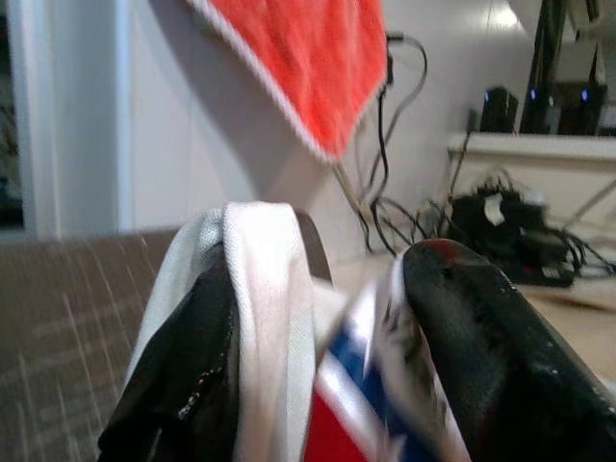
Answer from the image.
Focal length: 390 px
the point at 26,192 depth (from camera) (millimetres) ... 400
the point at 29,101 depth value (millimetres) ... 358
camera range to the point at 475,391 (millimetres) ... 63
estimated depth of the point at 361,84 (millimetres) ... 398
